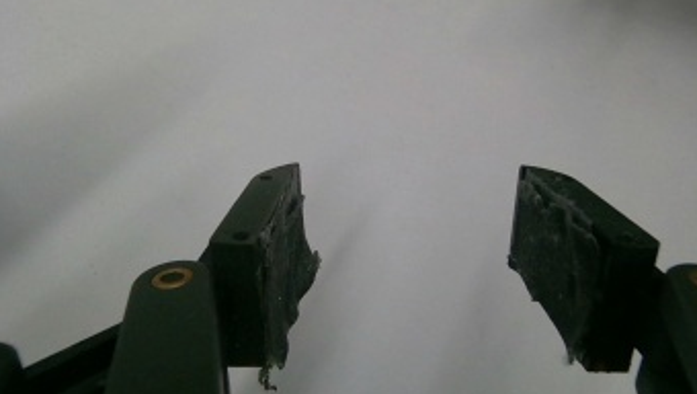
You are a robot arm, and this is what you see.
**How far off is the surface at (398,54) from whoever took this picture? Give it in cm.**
21.2

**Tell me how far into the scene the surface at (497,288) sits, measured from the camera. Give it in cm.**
16.7

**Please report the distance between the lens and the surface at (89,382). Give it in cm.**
6.7

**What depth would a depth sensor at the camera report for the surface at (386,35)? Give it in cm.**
21.5

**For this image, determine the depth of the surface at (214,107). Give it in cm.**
17.7

